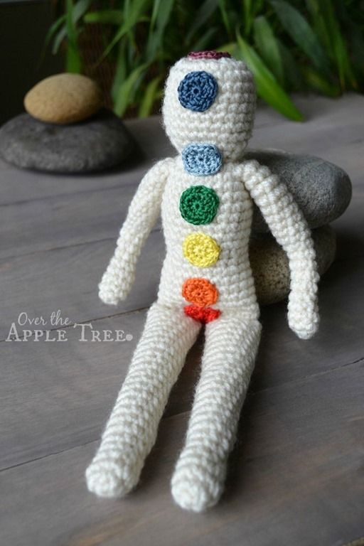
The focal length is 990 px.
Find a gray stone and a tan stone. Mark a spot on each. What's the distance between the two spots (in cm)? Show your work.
Gray stone: pixel (307, 185), depth ≈ 61.0 cm
Tan stone: pixel (279, 264), depth ≈ 61.7 cm
Gap in the image plane ≈ 5.1 cm
Depth gap = 61.7 − 61.0 = 0.7 cm
Total distance = √(gap in the image plane² + depth gap²) = √(5.1² + 0.7²) = 5.1 cm
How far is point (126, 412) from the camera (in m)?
0.503
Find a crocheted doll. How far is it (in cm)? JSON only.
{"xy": [200, 279], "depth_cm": 57.9}
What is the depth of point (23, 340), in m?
0.612
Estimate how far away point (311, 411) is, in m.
0.547
